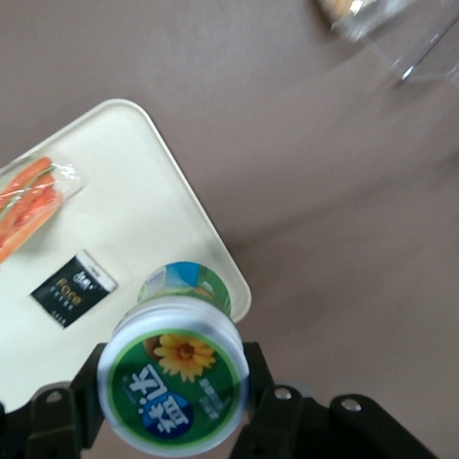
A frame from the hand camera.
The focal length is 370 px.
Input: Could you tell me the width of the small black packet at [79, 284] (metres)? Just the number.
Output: 0.052
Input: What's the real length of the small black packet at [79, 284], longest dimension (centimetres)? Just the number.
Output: 7.4
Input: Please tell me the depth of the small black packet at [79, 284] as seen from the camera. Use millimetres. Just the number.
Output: 388
